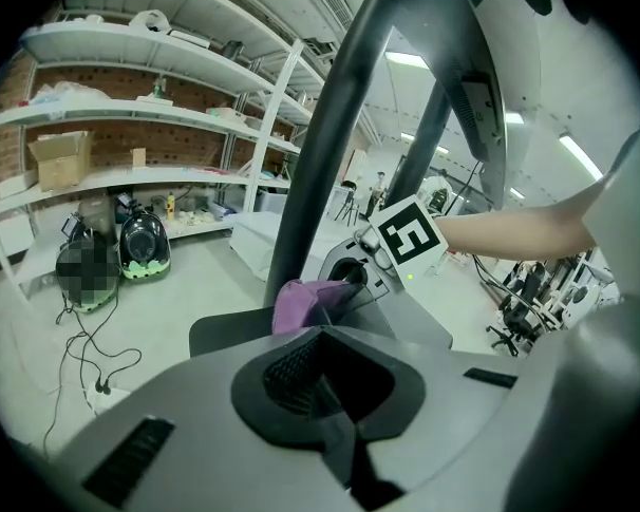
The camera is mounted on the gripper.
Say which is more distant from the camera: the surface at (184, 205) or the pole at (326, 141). surface at (184, 205)
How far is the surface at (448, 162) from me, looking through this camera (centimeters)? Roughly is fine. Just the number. 382
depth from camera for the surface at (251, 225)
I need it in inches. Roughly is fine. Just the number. 45
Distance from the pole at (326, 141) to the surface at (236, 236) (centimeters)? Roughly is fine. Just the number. 128
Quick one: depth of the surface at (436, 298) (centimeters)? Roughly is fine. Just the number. 195
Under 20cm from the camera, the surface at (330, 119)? yes
